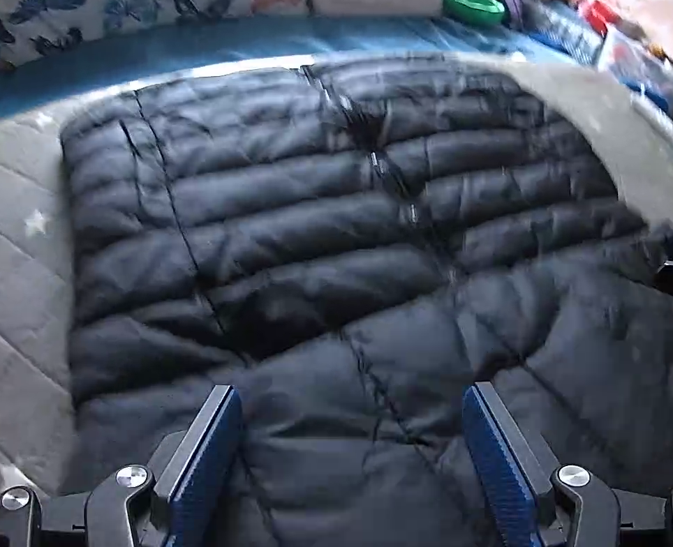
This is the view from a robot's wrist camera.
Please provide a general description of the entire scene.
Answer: A black quilted puffer garment lies spread out on a light grey padded surface decorated with pale stars. Behind it are a blue surface, a fabric with a butterfly-like pattern, and assorted colourful items in the upper right corner. Two gripper fingers with blue inner pads are visible at the bottom of the view.
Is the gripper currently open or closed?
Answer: It is open.
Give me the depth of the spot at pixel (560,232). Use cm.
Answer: Around 27.2 centimetres.
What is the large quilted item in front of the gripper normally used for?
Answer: Keeping a person warm
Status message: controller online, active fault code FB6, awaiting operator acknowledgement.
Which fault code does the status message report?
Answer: FB6
